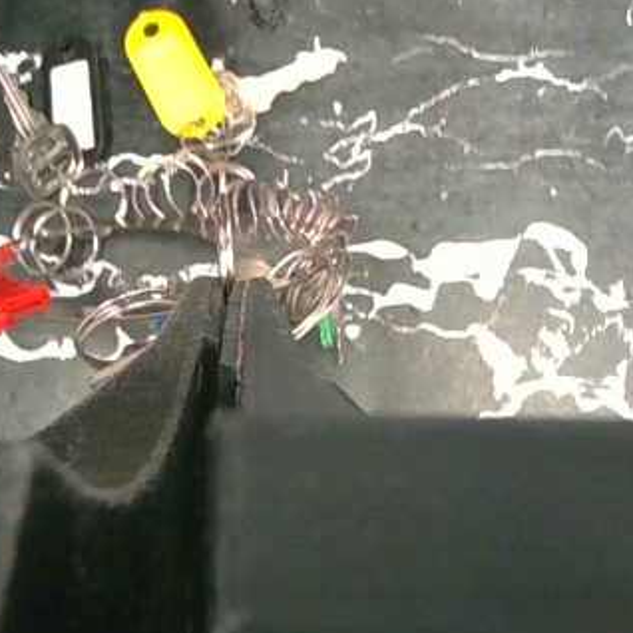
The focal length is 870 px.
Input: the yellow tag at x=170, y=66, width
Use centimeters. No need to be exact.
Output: 2 cm
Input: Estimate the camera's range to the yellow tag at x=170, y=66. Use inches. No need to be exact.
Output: 11 in
